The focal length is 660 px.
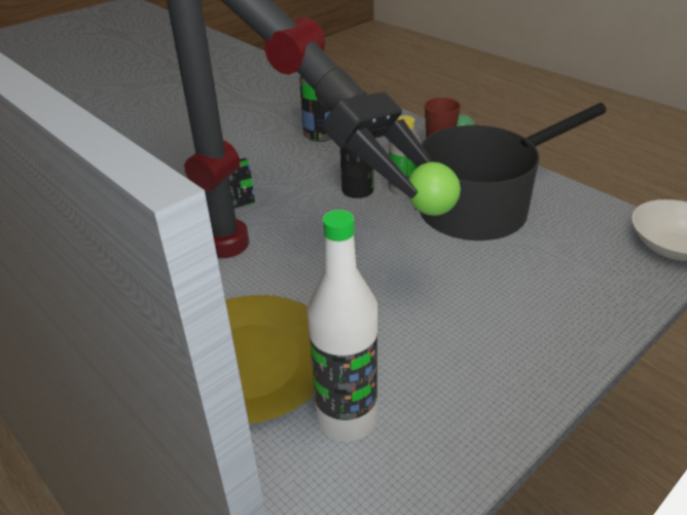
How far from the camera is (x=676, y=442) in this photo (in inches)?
68.82

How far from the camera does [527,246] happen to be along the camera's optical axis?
1089 millimetres

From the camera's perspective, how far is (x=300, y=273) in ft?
3.447

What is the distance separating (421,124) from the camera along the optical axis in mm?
1441

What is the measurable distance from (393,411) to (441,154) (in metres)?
0.548

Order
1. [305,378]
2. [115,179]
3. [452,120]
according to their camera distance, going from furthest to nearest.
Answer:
1. [452,120]
2. [305,378]
3. [115,179]

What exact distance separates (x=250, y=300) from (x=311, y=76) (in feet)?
1.102

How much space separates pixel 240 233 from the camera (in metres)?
1.081

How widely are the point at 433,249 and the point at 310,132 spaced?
1.438 ft

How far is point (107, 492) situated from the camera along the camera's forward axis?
28.93 inches

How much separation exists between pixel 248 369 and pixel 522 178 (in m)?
0.522

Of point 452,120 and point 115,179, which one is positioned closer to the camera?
point 115,179

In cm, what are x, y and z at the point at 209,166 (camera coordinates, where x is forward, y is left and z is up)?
(97.8, 19.8, 13.5)

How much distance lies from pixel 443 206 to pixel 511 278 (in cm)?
26.8

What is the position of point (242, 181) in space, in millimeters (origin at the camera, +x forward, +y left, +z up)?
(1177, 180, 135)

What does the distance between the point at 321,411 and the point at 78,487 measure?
0.453 m

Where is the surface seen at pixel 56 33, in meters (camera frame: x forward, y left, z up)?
(1.962, 0.846, 0.660)

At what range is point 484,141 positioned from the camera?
1.199 meters

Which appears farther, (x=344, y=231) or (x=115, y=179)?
(x=344, y=231)

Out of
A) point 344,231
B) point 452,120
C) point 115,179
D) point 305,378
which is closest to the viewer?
point 115,179

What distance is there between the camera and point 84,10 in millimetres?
2123

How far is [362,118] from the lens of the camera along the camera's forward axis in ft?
2.679

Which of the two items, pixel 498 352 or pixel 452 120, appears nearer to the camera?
pixel 498 352
